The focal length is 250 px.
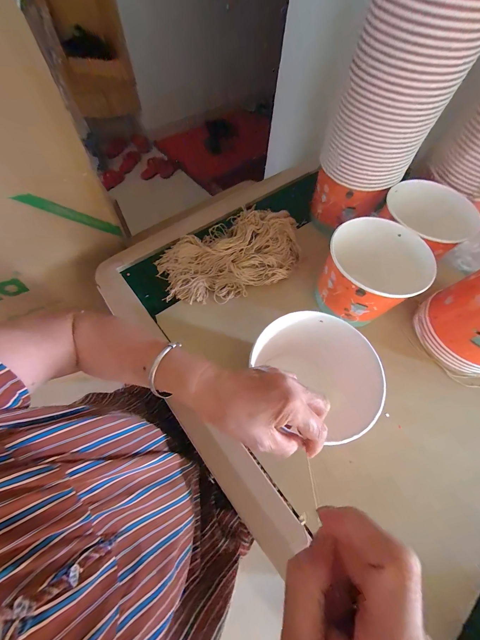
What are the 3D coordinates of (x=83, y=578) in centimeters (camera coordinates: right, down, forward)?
(-12.2, 20.2, 19.8)

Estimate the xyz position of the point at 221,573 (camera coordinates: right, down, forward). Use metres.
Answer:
(-0.029, 0.402, 0.401)

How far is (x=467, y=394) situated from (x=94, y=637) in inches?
22.49

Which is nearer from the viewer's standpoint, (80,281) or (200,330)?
(200,330)

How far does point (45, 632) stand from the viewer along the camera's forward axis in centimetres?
16.4

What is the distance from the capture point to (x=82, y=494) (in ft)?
0.769

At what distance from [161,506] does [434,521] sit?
14.00 inches

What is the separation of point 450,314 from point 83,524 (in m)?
0.564

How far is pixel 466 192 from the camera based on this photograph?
49.6cm

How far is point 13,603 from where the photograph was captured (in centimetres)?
15.6

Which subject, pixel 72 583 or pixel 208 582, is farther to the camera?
pixel 208 582

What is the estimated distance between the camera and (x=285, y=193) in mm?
652

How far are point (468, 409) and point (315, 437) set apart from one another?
0.373 meters

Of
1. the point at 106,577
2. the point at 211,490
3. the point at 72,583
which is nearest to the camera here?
the point at 72,583

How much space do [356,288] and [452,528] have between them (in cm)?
33.4

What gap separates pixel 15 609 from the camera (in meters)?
0.155

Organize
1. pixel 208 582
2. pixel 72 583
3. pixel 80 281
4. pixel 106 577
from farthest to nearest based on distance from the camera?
1. pixel 80 281
2. pixel 208 582
3. pixel 106 577
4. pixel 72 583

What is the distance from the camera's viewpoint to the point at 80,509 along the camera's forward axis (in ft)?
0.744

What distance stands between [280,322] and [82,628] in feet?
1.053

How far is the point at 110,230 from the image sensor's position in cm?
57.6

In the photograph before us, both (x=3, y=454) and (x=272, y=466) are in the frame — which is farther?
(x=272, y=466)

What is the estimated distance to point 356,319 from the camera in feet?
1.486

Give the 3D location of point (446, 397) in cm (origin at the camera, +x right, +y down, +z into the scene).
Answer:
(35.6, 13.4, 43.6)
